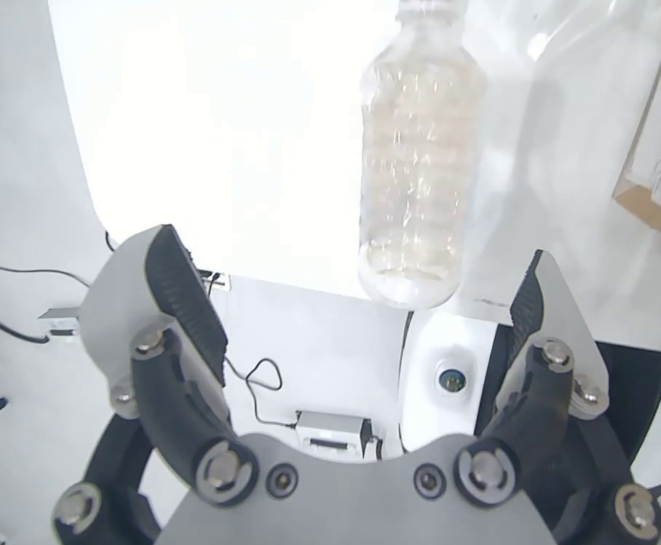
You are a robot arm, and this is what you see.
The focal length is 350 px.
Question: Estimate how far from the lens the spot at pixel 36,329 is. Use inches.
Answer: 61.3 in

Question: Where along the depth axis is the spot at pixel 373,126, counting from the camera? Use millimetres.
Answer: 206 mm

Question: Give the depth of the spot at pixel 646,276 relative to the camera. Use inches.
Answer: 8.7 in

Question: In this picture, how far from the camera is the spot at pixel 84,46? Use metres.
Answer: 0.245 m

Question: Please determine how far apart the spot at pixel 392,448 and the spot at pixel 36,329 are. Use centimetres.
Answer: 158.4 cm

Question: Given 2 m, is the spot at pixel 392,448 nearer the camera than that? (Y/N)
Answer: Y

